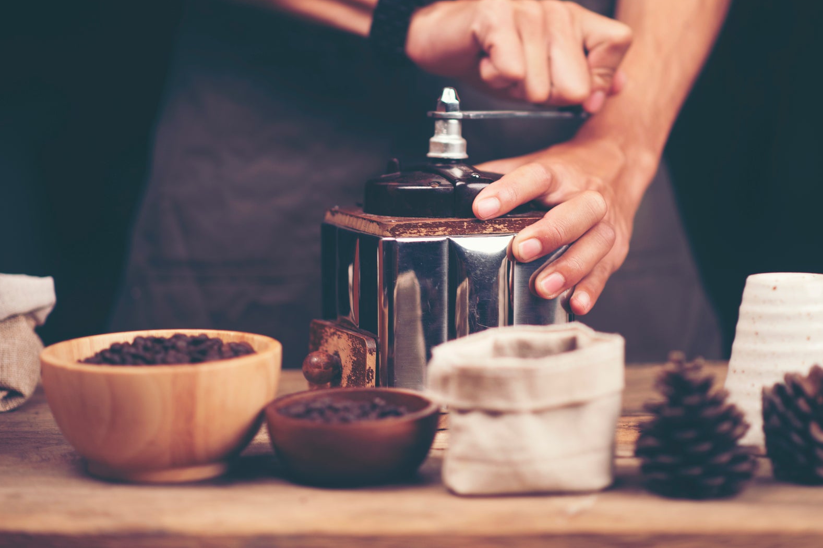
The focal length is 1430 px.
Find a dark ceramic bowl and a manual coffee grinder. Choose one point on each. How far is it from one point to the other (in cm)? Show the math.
Dark ceramic bowl: at (354, 439), depth ≈ 74.0 cm
Manual coffee grinder: at (421, 265), depth ≈ 85.7 cm
Difference in the image plane ≈ 9.1 cm
Depth difference = 85.7 − 74.0 = 11.7 cm
Total distance = √(difference in the image plane² + depth difference²) = √(9.1² + 11.7²) = 14.8 cm
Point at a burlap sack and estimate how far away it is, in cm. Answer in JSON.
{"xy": [529, 409], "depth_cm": 72.3}
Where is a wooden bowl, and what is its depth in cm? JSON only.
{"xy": [158, 408], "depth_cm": 73.7}
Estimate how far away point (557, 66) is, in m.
1.00
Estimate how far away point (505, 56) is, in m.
0.99
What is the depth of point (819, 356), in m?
0.80
